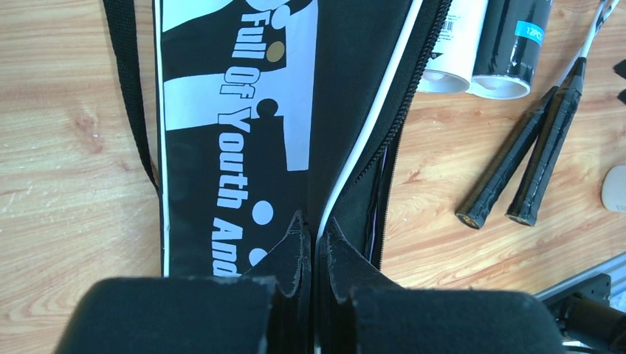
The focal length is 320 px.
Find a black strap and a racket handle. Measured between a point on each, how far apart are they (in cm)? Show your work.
Black strap: pixel (133, 97), depth ≈ 22.1 cm
Racket handle: pixel (472, 210), depth ≈ 34.8 cm
Difference in the image plane ≈ 31.1 cm
Depth difference = 34.8 − 22.1 = 12.7 cm
Distance = √(difference in the image plane² + depth difference²) = √(31.1² + 12.7²) = 33.6 cm
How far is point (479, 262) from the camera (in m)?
0.39
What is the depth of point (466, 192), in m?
0.36
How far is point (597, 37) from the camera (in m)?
0.43
